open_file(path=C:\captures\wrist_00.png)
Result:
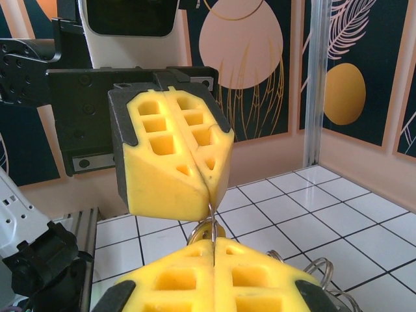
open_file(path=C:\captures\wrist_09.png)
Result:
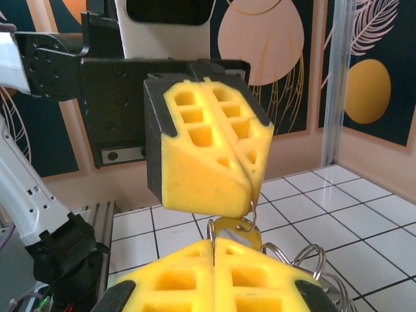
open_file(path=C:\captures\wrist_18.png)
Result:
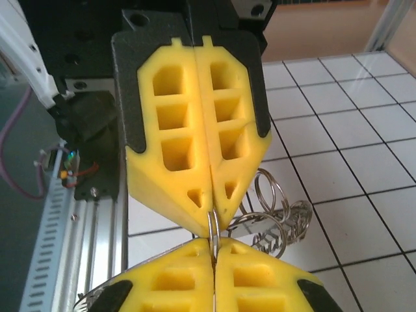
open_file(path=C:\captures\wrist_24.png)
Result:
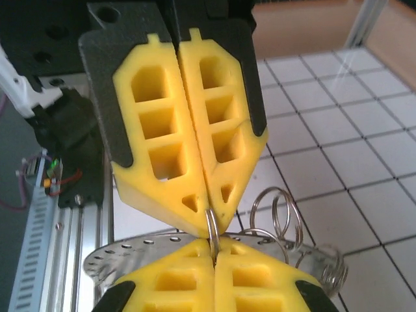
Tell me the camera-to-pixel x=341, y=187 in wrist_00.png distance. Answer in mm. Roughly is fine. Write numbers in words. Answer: seven hundred eighteen millimetres
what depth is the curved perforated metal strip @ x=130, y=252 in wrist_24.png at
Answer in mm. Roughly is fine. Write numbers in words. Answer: one hundred twenty-seven millimetres
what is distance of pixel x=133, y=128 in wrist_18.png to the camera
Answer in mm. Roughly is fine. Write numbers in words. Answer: seventy-six millimetres
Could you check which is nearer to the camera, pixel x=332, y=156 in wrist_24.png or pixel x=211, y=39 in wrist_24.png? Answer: pixel x=211, y=39 in wrist_24.png
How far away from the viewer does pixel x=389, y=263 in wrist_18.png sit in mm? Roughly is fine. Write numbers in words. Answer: three hundred sixty-six millimetres
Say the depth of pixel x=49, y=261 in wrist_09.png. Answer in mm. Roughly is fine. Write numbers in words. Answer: three hundred seventy millimetres
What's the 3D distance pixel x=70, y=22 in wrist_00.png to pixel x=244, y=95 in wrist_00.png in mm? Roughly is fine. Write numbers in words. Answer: six hundred nineteen millimetres
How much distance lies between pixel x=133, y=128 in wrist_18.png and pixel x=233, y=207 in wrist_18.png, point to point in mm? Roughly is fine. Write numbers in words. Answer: forty-one millimetres
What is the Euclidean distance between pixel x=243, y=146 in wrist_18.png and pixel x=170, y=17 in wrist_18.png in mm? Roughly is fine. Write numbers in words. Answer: fifty-one millimetres
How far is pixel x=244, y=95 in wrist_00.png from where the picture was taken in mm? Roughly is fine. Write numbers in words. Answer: seven hundred seventy-three millimetres
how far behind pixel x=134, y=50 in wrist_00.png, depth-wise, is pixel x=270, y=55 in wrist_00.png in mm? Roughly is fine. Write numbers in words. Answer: six hundred twelve millimetres
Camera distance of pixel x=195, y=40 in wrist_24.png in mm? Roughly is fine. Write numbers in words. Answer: eighty millimetres
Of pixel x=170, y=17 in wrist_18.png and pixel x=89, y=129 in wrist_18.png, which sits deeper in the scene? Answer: pixel x=89, y=129 in wrist_18.png
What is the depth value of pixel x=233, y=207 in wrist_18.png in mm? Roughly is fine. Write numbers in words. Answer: eighty-six millimetres
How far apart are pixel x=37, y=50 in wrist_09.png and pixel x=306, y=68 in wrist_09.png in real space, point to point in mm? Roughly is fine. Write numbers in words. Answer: seven hundred thirty millimetres
